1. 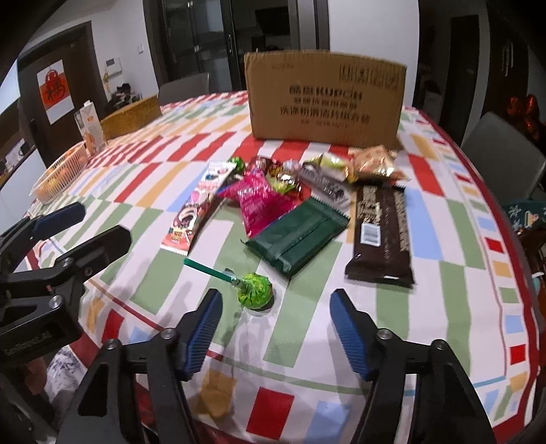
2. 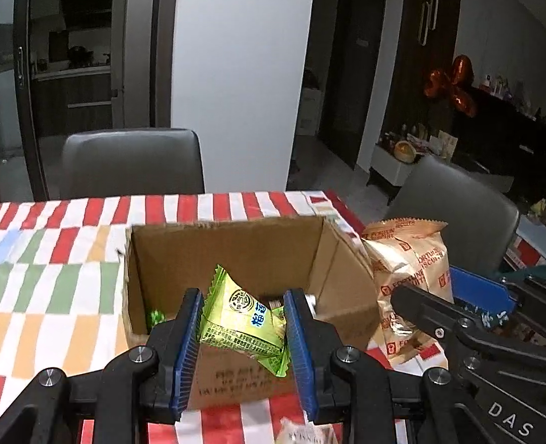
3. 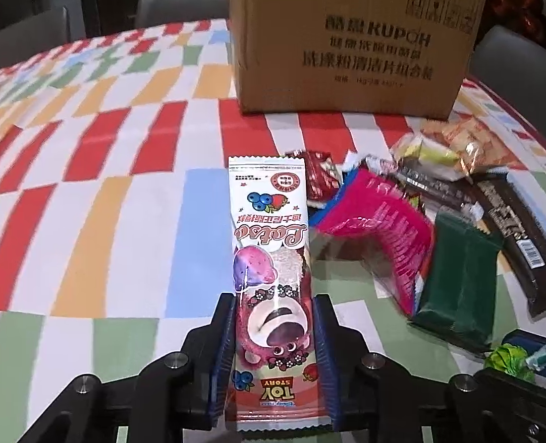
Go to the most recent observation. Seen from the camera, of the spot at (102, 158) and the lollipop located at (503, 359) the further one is the spot at (102, 158).
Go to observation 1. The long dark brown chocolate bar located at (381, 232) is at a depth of 169 mm.
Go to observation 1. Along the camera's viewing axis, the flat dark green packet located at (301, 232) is 184 mm out.
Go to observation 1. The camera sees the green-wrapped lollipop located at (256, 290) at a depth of 138 mm.
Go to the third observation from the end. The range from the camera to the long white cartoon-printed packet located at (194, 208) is 208 mm.
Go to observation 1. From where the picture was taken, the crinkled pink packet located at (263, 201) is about 192 mm away.
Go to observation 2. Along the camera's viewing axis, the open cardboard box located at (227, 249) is 350 mm out.
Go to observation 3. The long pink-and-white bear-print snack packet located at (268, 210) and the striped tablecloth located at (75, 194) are 151 mm apart.
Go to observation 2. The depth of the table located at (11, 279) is 364 mm.
